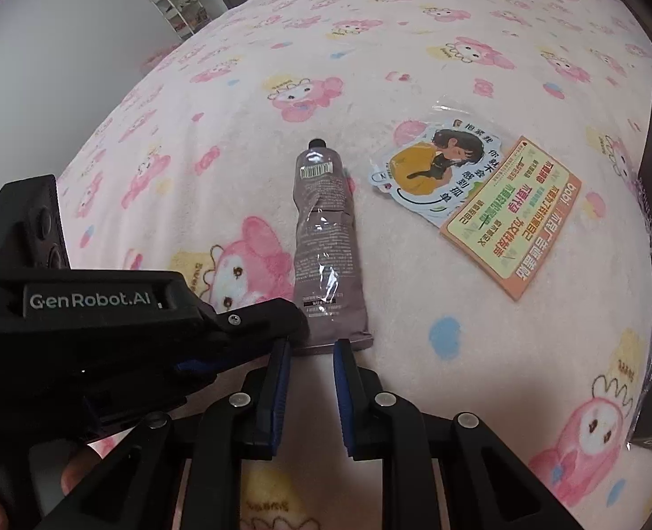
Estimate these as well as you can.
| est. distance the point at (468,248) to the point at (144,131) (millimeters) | 432 |
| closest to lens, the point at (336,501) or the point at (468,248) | point at (336,501) |
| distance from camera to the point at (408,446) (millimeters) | 56 |
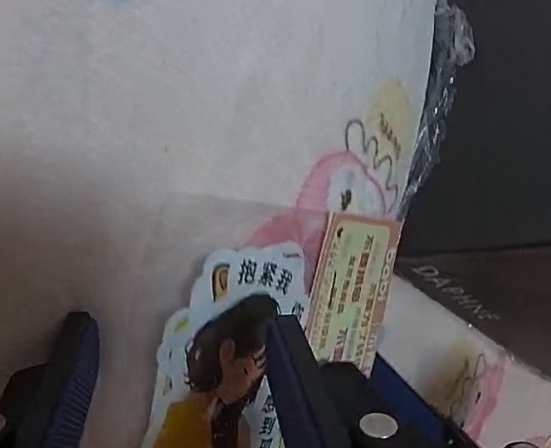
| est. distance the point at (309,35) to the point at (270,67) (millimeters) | 22 |
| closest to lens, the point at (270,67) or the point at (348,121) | point at (270,67) |
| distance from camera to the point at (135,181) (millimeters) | 110 |
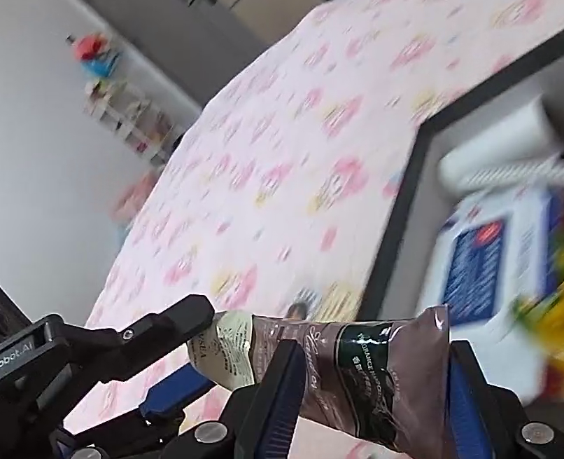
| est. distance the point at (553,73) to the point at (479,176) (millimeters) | 86 |
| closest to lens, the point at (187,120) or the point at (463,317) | point at (463,317) |
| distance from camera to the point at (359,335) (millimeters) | 116 |
